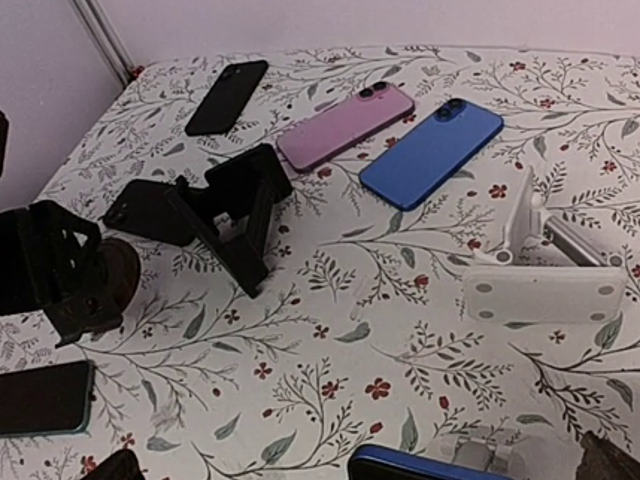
The point at x=64, y=412 is how far from the camera, in m? Round it. Answer: Around 0.41 meters.
distance the point at x=64, y=412 and the point at x=448, y=14
In m, please. Round it. Answer: Around 0.59 meters.
So is the point at x=29, y=430 further from the camera than 0.6 meters, would you say? Answer: No.
For this image, determine the depth of the point at x=317, y=48. In m, please. Round it. Answer: Around 0.66 meters.
Find the distance between the point at x=51, y=239 and the camera. In m, please. Round it. Answer: Around 0.31 meters.
Tell me which of the point at x=448, y=14 and the point at x=190, y=471 sits nearer to the lens. Answer: The point at x=190, y=471.
Can you measure the point at x=536, y=143 to the point at x=190, y=471, in m? Round it. Answer: Around 0.41 meters.
